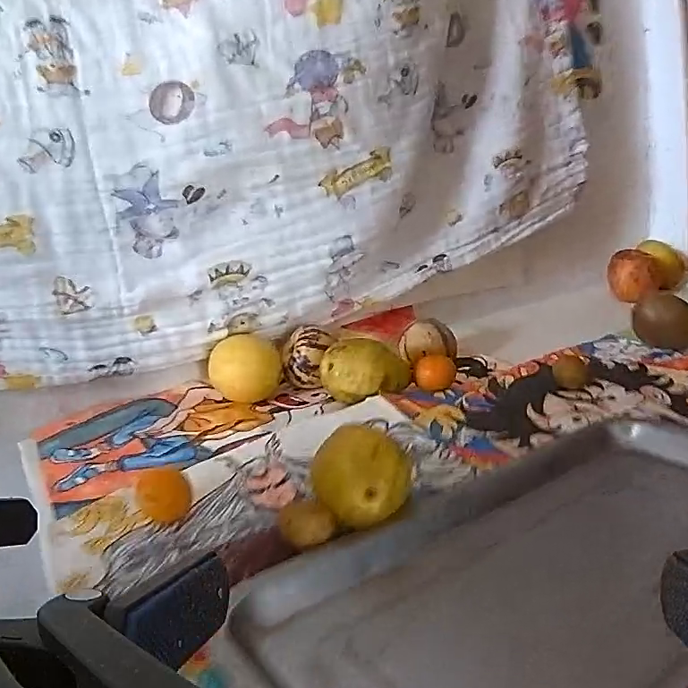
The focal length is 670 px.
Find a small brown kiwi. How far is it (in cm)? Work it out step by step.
Pixel: (662, 317)
Opposite edges: (654, 347), (679, 297)
Size in the image = sqrt((679 - 654)^2 + (347 - 297)^2) = 56 px
Actual size: about 4.9 cm
Distance = focal length * actual size / size in the image = 670 * 4.9 / 56 = 58.6 cm
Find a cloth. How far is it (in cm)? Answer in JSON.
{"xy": [86, 79], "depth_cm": 40.4}
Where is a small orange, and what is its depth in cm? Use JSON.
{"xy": [160, 490], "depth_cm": 34.6}
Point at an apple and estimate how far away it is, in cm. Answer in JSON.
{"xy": [632, 272], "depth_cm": 71.1}
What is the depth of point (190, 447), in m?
0.449
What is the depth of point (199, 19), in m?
0.431
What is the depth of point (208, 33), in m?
0.437
